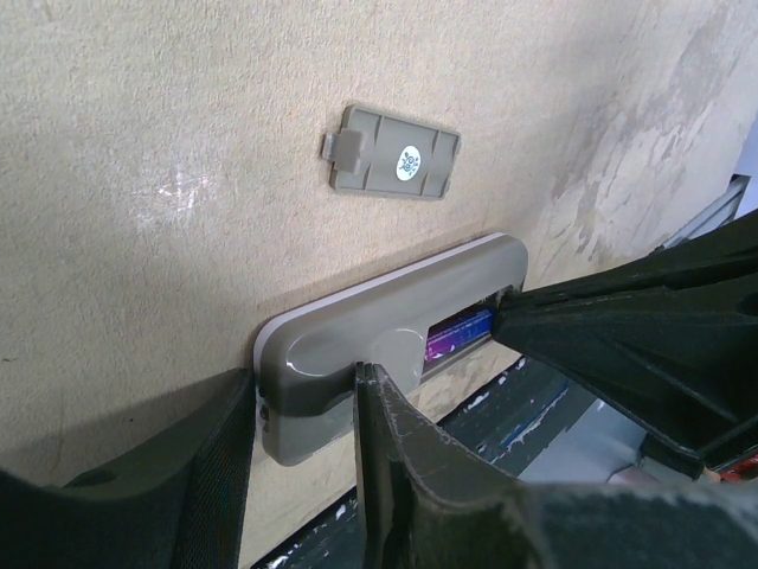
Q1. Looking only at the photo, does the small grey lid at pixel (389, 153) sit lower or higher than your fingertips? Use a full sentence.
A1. The small grey lid at pixel (389, 153) is higher in the photo.

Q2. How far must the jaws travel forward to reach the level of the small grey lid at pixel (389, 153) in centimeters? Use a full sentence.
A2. The approach-axis offset between the TCP and the small grey lid at pixel (389, 153) is 5.2 cm.

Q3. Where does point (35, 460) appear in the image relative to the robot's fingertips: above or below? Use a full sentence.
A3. Point (35, 460) appears below the robot's fingertips in the image.

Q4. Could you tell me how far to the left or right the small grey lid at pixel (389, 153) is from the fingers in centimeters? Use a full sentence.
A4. The left/right gap between the gripper fingers and the small grey lid at pixel (389, 153) measures 2.3 cm to the right.

